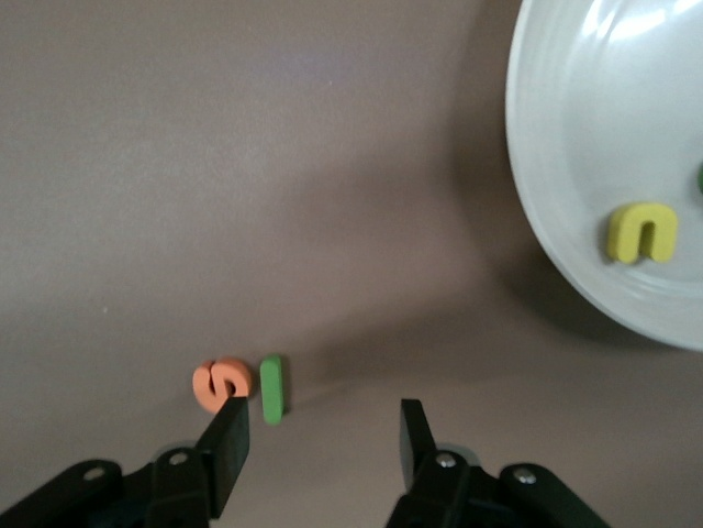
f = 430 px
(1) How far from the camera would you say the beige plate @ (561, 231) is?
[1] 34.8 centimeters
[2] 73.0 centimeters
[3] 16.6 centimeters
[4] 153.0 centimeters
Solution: 3
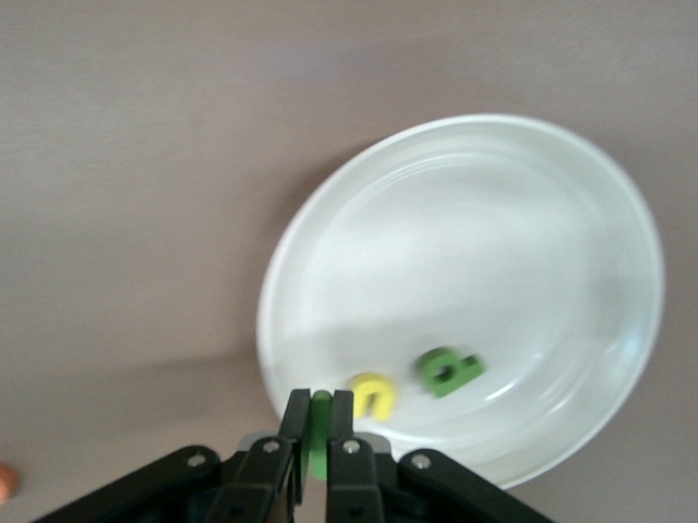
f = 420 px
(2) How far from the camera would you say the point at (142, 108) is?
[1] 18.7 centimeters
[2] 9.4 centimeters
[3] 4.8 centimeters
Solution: 1
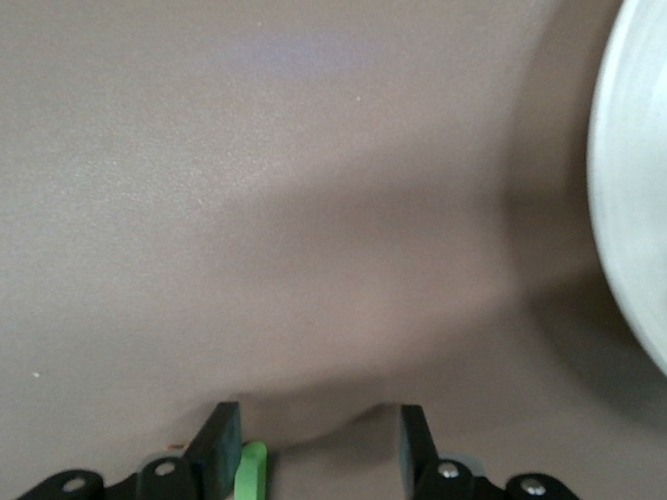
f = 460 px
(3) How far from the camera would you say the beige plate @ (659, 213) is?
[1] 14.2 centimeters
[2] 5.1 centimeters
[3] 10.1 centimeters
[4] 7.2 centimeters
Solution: 1
